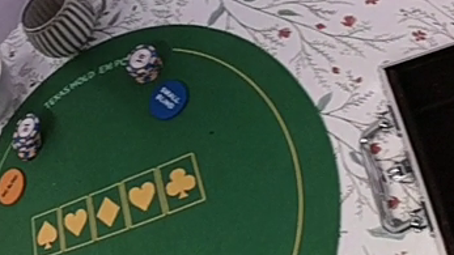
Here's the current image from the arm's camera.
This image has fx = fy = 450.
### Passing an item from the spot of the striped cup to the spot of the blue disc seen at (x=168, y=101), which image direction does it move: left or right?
right

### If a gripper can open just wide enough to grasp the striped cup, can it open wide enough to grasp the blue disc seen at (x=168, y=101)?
yes

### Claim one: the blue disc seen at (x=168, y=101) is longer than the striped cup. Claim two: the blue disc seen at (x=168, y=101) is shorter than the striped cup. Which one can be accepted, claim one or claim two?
claim two

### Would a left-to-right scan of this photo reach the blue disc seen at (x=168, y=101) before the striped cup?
no

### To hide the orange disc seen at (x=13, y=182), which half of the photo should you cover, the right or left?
left

